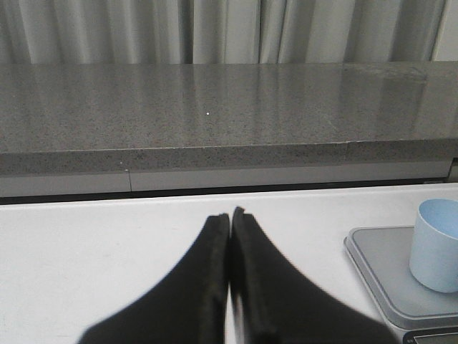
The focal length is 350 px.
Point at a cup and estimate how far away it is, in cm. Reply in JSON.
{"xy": [433, 263], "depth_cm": 38.0}
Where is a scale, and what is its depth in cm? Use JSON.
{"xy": [420, 314], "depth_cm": 36.6}
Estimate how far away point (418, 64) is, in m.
1.190
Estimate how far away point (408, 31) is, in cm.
118.6
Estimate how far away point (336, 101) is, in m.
0.806
